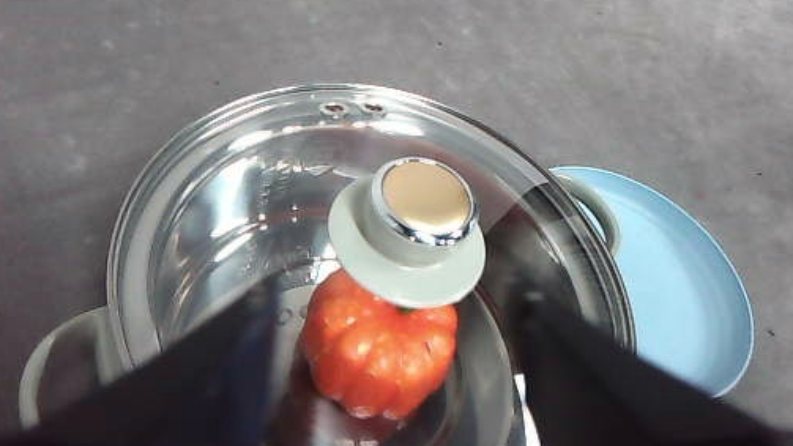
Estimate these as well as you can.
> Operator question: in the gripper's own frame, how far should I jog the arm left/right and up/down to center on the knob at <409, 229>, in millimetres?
right: 6 millimetres, down: 55 millimetres
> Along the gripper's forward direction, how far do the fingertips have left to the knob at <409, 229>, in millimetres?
139 millimetres
